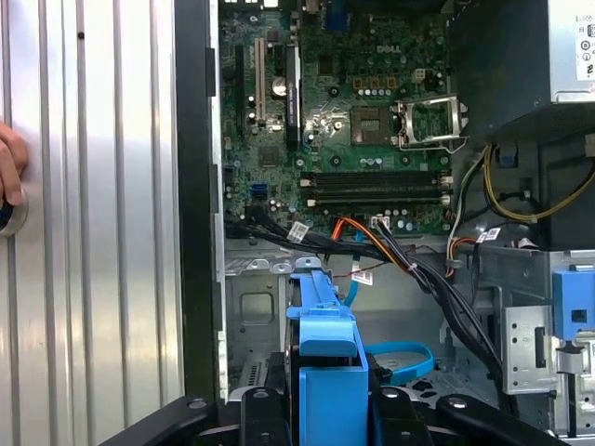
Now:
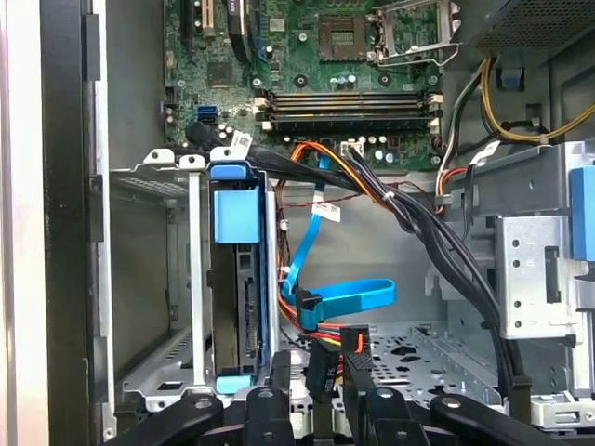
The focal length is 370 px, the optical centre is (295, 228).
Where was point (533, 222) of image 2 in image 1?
[526, 310]
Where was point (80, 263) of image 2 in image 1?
[208, 348]
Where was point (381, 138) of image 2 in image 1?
[403, 211]
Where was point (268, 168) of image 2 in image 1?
[316, 247]
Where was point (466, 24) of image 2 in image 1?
[472, 122]
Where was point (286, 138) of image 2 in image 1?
[326, 211]
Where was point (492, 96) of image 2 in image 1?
[492, 171]
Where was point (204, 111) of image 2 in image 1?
[258, 188]
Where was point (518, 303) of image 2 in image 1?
[515, 368]
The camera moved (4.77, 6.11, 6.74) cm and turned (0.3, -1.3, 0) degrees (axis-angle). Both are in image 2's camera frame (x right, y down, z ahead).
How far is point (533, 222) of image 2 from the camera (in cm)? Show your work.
Same point in image 1: (526, 310)
Lens distortion: small
With the camera's turn undone = (526, 310) rotated by (-0.3, 1.3, 0) degrees = (538, 313)
Disparity in y = 313 - 222 = 91 px
Pixels from centre = 313 - 228 = 85 px
Depth = (focal length × move down - pixels from centre × move ahead) / disparity = (370 × 6.11 - 85 × 6.74) / 91 = (2260.7 - 572.9) / 91 = 1687.8 / 91 = 18.5 cm
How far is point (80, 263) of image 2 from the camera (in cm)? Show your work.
Same point in image 1: (208, 348)
Lens distortion: small
With the camera's turn undone = (208, 348) rotated by (-0.3, 1.3, 0) degrees = (217, 350)
Disparity in x = 217 - 80 = 137 px
Pixels from centre = 217 - 295 = -78 px
Depth = (focal length × move right - pixels from centre × move ahead) / disparity = (370 × 4.77 - (-78) × 6.74) / 137 = (1764.9 - (-525.72)) / 137 = 2290.62 / 137 = 16.7 cm
